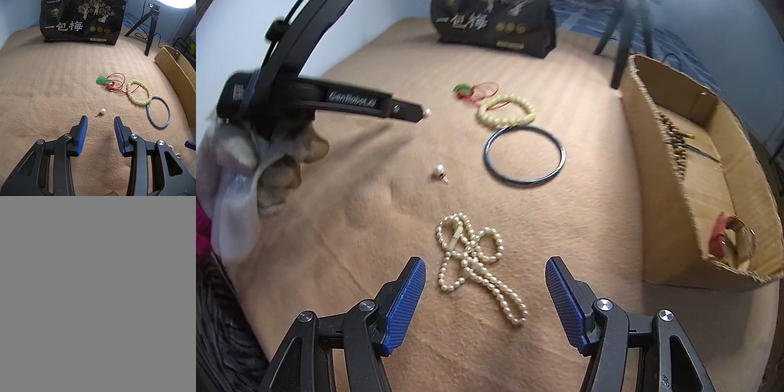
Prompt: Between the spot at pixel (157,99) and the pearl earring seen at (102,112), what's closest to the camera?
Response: the pearl earring seen at (102,112)

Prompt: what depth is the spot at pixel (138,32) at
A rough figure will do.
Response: 0.37 m

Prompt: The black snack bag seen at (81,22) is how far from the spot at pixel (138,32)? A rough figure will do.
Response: 0.35 m

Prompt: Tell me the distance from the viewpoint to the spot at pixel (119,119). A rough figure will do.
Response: 0.11 m

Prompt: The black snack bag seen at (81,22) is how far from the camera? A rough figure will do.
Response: 0.19 m

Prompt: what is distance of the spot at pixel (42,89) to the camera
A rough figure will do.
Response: 0.15 m

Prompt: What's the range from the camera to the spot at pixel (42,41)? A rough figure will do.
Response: 0.22 m

